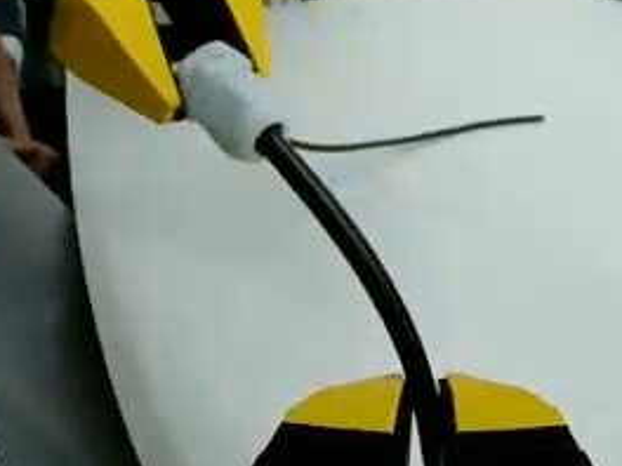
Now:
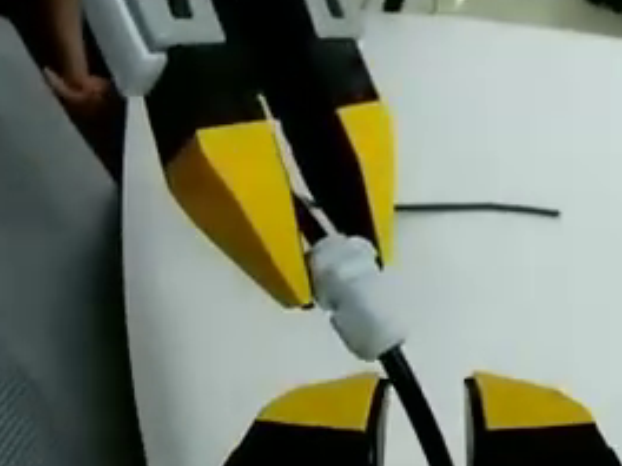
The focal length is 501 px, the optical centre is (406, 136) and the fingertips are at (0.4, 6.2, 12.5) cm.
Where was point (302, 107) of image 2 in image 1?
out of view
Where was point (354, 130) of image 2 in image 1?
out of view
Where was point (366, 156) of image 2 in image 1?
out of view
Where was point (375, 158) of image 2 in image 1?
out of view
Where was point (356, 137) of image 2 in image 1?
out of view
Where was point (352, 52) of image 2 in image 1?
out of view
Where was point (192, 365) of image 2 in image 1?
[164, 352]
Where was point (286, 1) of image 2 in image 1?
out of view
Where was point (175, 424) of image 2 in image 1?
[158, 414]
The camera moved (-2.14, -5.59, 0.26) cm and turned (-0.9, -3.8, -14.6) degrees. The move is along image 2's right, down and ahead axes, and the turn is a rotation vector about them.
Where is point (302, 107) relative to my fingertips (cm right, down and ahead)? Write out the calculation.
In image 1: out of view, so can't triangulate
Estimated depth: about 14.5 cm
Right of the camera = (x - centre x) * depth / focal length = (302 - 406) * 14.5 / 501 = -3.0 cm
Down from the camera = (y - centre y) * depth / focal length = (107 - 136) * 14.5 / 501 = -0.8 cm
From the fingertips = (right, down, depth) - fingertips = (-3.0, -0.8, 14.5) - (0.4, 6.2, 12.5) = (-3.4, -7.0, 2.0) cm
Is that point where the fingertips would close? no
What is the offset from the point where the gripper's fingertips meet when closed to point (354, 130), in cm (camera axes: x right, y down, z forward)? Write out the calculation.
In image 1: out of view, so can't triangulate
Estimated depth: about 13.9 cm
Right of the camera = (x - centre x) * depth / focal length = (354 - 406) * 13.9 / 501 = -1.4 cm
Down from the camera = (y - centre y) * depth / focal length = (130 - 136) * 13.9 / 501 = -0.2 cm
From the fingertips = (right, down, depth) - fingertips = (-1.4, -0.2, 13.9) - (0.4, 6.2, 12.5) = (-1.8, -6.4, 1.4) cm
Is that point where the fingertips would close? no
